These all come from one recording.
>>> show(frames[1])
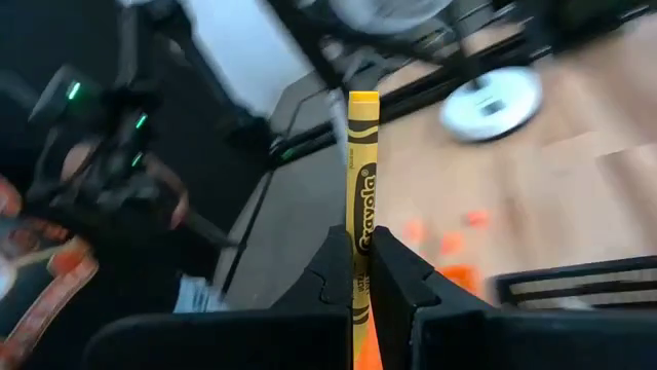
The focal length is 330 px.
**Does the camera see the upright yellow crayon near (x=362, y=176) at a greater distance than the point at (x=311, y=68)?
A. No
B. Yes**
A.

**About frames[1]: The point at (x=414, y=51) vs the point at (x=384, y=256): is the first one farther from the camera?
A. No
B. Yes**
B.

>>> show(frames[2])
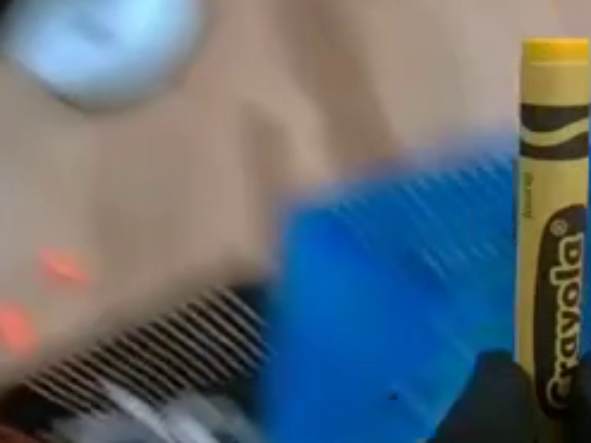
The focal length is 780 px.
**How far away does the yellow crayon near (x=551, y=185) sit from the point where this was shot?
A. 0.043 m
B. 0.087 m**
B.

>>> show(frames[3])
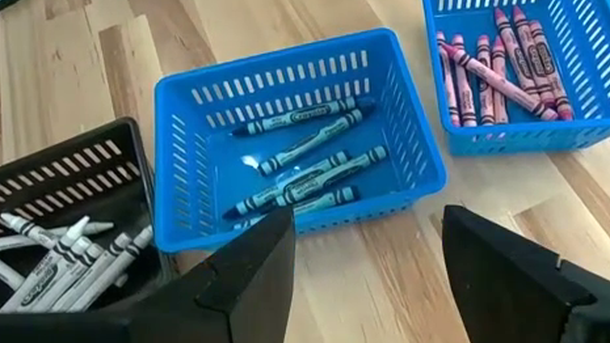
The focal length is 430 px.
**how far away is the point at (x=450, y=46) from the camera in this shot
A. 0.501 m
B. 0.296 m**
B.

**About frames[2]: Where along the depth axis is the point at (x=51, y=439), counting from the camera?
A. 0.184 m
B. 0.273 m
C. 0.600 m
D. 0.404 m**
D.

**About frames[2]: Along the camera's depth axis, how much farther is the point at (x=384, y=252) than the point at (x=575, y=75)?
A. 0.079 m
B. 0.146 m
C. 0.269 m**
C.

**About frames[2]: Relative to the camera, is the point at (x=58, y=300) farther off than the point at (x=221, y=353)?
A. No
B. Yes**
B.

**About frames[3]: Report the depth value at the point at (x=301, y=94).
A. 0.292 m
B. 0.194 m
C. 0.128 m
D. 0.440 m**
A.

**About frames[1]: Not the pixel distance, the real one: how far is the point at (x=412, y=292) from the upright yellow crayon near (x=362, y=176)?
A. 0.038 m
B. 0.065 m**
A.

